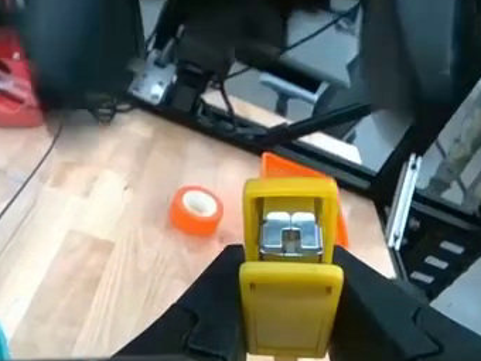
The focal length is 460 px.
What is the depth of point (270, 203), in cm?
8.7
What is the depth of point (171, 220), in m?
0.531
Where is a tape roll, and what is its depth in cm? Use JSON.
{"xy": [195, 211], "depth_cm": 52.7}
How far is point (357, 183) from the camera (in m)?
0.766
